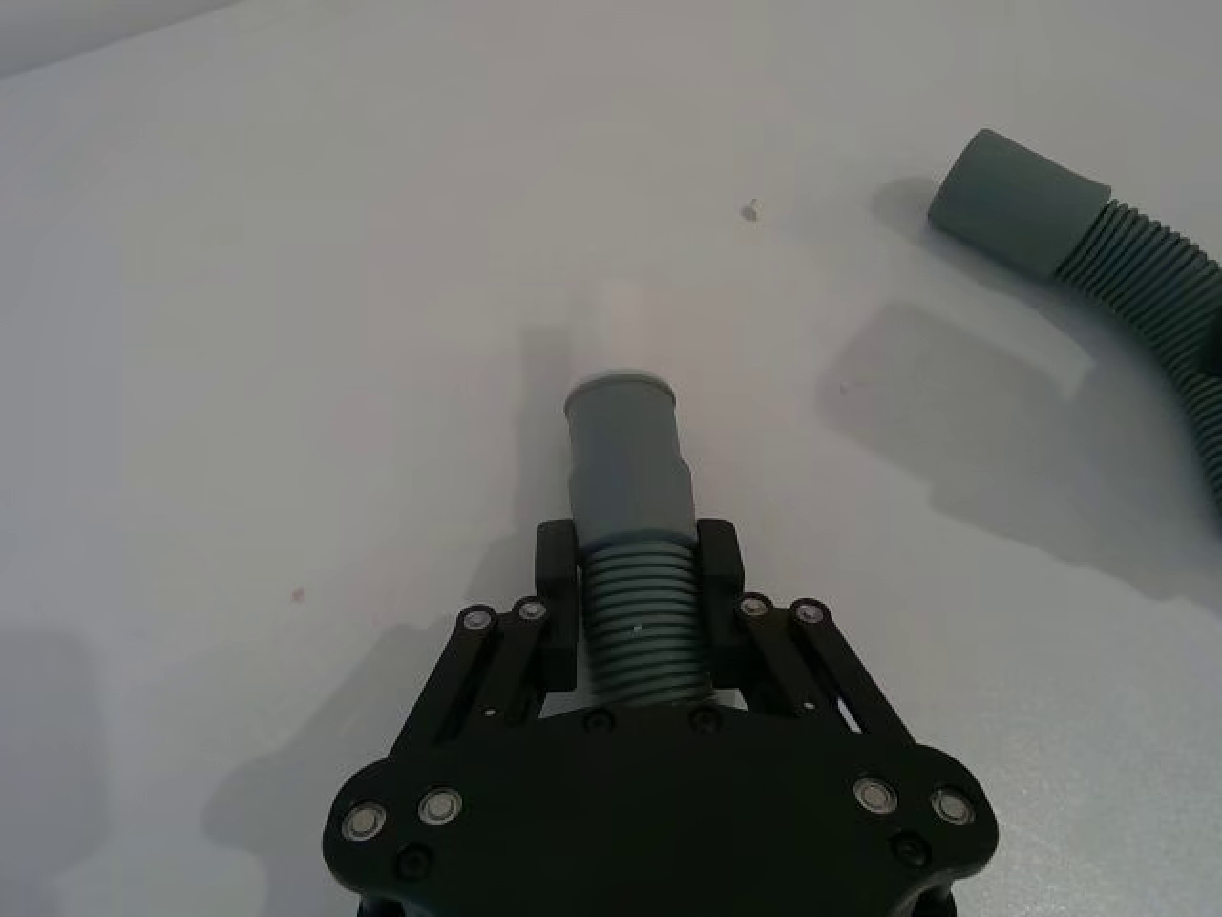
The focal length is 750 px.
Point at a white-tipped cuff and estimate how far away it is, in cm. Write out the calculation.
Position in the image: (631, 459)
Endpoints: (571, 464), (679, 452)
Apparent span = sqrt((679 - 571)^2 + (464 - 452)^2) = 109 px
True span: about 2.4 cm
Depth = focal length * true span / apparent span = 750 * 2.4 / 109 = 16.5 cm
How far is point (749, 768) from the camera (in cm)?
9.9
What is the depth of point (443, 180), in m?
0.23
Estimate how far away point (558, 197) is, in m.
0.23
